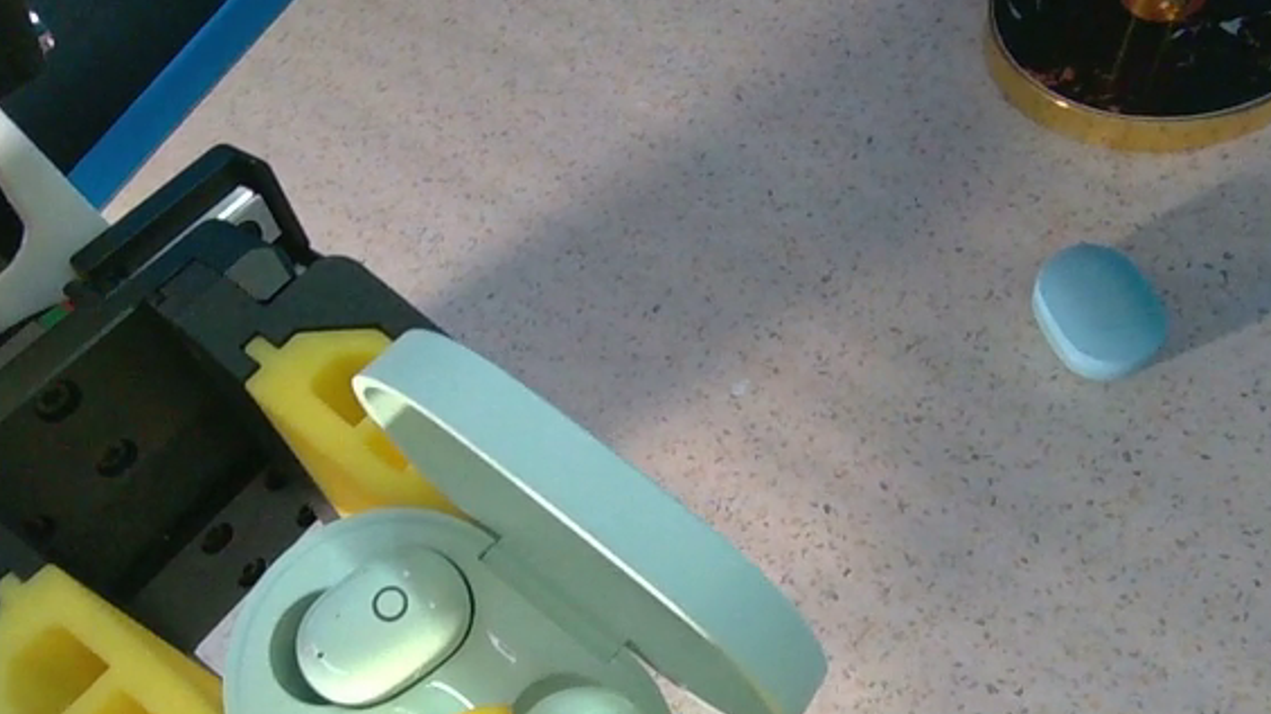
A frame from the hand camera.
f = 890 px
1. Please estimate the real-world length of the seated earbud at (381, 627), taking its longest visible dimension. Roughly is fine.
2 cm
2. Is the light blue pebble-shaped case at (1100, 309) small enough across to fit a 2 cm opening?
no
